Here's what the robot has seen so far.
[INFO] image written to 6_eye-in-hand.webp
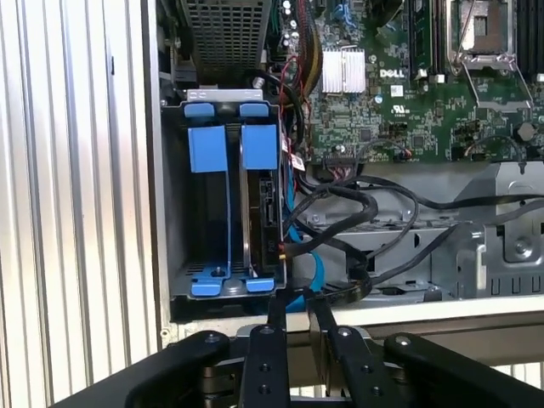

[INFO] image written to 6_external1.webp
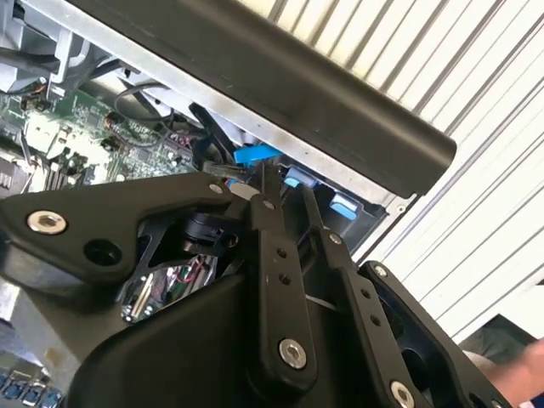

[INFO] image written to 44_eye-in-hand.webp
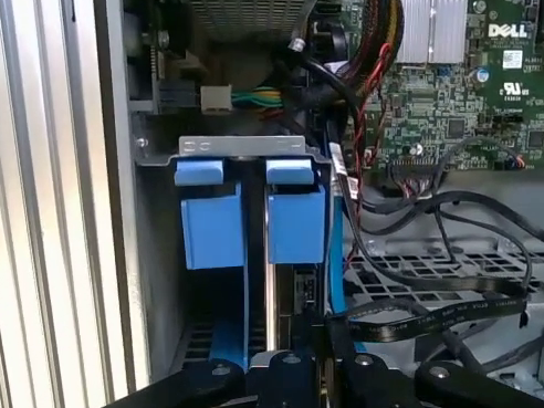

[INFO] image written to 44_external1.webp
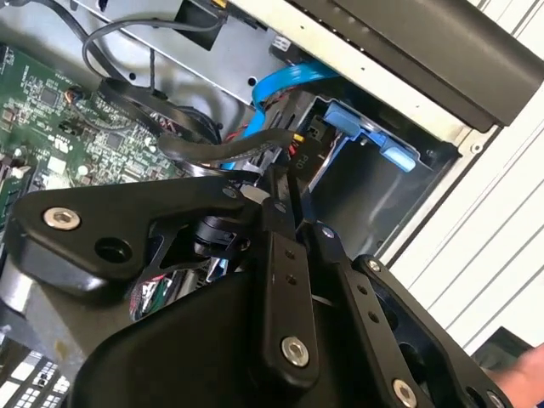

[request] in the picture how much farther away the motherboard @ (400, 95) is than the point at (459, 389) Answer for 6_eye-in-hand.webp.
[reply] 26.5 cm.
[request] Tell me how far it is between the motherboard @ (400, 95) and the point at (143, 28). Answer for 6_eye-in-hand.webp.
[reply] 26.4 cm.
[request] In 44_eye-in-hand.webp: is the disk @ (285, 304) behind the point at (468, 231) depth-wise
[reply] No.
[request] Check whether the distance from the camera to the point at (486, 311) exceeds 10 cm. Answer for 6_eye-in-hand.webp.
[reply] Yes.
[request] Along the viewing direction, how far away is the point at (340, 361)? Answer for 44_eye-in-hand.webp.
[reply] 11.3 cm.
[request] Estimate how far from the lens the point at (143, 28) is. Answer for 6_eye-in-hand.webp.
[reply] 17.9 cm.
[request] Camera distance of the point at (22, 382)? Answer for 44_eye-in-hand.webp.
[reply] 33.4 cm.
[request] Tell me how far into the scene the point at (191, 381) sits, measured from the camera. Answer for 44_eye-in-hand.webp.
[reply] 10.0 cm.
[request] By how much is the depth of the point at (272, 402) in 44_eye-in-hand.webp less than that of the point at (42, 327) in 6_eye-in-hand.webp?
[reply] 24.3 cm.
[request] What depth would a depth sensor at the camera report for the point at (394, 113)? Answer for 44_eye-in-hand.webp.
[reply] 28.6 cm.
